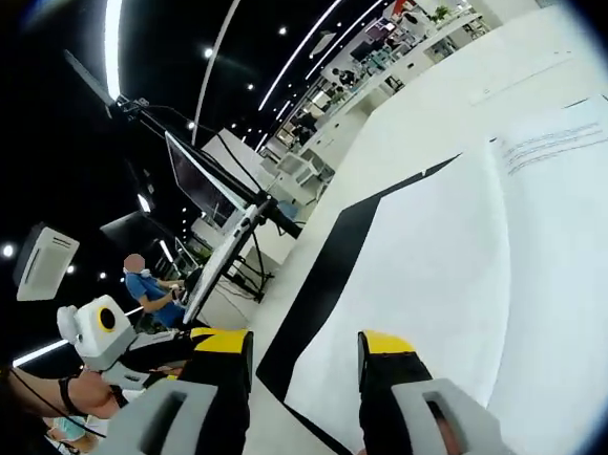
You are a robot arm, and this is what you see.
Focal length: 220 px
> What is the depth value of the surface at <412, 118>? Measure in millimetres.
About 428mm from the camera.
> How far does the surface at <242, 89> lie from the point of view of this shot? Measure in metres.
Estimated at 3.885m.
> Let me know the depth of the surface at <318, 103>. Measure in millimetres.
The surface at <318, 103> sits about 4873mm away.
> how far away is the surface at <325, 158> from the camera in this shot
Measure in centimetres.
278.4cm from the camera.
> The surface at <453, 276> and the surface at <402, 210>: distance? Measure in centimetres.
Best guess: 13.0cm.
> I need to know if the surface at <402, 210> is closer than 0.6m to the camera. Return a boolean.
True
